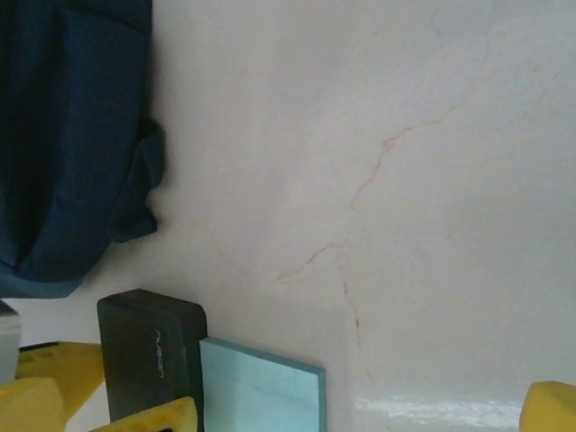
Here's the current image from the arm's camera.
<question>Could you estimate how far point [266, 90] is from the camera?
a. 34.3 cm b. 20.7 cm c. 12.5 cm</question>
<answer>b</answer>
<question>Could you estimate how far point [197, 410] is from the camera?
a. 25.0 cm b. 12.8 cm</question>
<answer>a</answer>
<question>Could you estimate how far point [367, 72] is from the camera?
a. 56.7 cm b. 31.8 cm c. 10.0 cm d. 17.8 cm</question>
<answer>d</answer>
